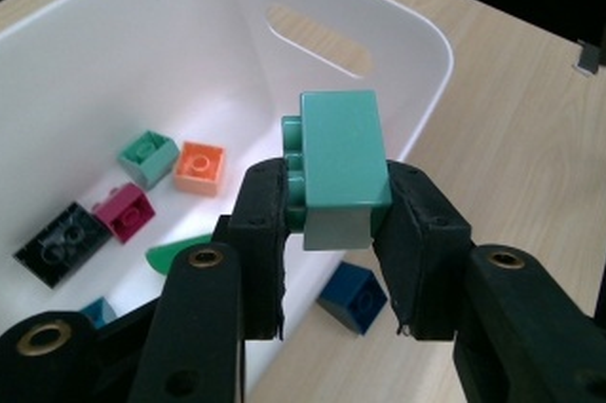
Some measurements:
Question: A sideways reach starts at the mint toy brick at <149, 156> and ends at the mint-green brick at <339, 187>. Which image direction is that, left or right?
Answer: Right

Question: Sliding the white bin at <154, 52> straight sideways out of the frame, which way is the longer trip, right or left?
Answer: Right

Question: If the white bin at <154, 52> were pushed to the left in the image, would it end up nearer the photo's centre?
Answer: No

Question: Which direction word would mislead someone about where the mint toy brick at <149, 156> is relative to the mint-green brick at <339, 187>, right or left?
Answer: Right

